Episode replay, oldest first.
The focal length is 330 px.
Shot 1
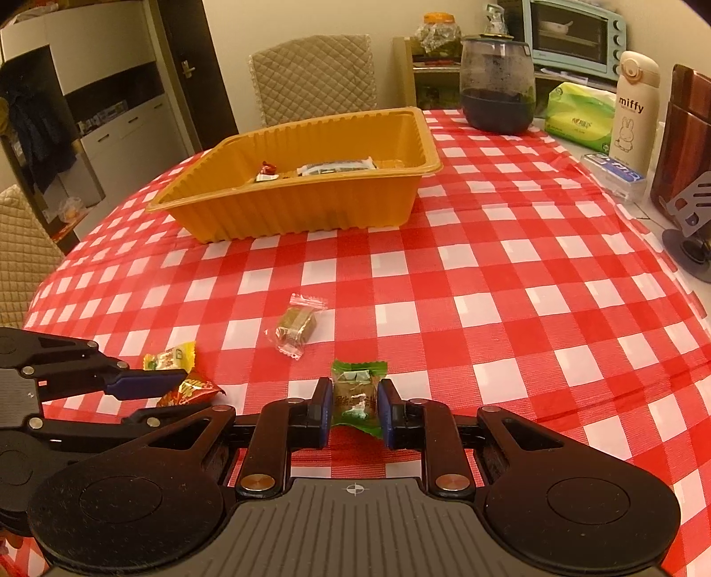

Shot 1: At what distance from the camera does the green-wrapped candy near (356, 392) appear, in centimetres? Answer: 13.4 centimeters
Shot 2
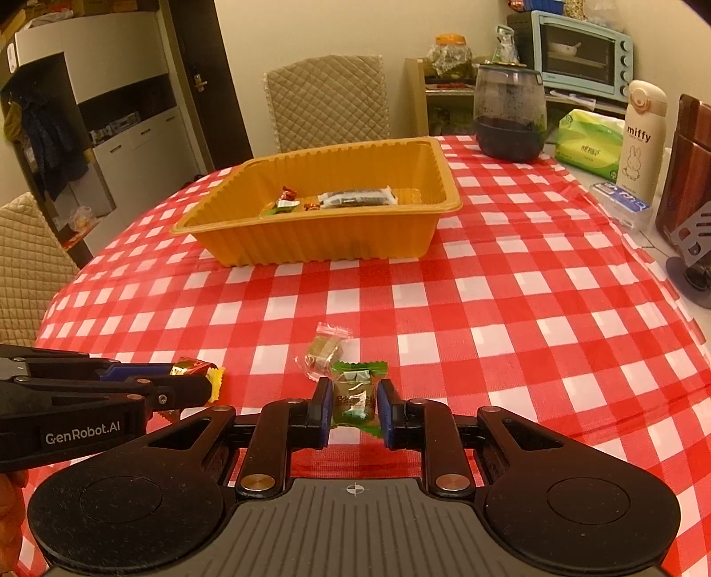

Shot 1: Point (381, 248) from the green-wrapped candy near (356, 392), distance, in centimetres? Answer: 15.8 centimeters
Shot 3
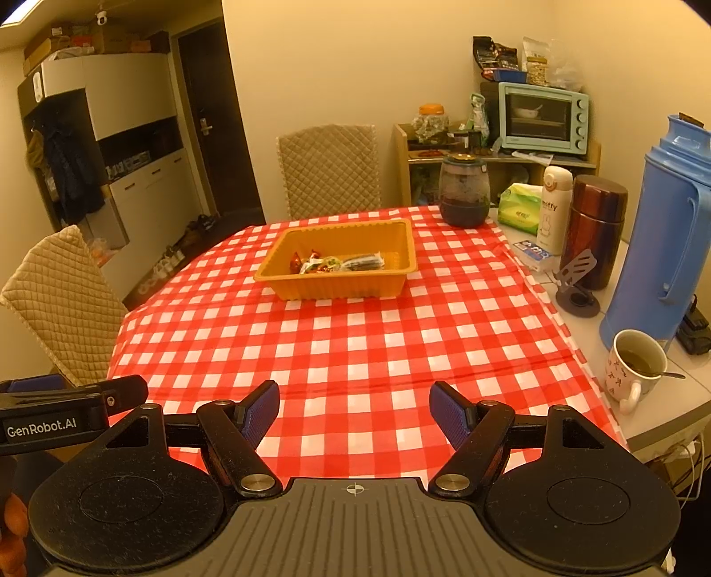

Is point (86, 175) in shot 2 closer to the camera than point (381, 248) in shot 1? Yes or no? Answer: no
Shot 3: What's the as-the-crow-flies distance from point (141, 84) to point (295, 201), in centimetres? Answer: 220.3 centimeters
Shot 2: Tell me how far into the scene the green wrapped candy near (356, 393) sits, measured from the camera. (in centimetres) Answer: 13.4 centimeters
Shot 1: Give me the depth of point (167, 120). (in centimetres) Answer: 228.8 centimeters
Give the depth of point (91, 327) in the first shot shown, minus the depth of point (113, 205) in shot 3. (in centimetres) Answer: -160.6 centimeters
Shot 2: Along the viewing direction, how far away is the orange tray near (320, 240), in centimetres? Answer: 29.1 centimeters
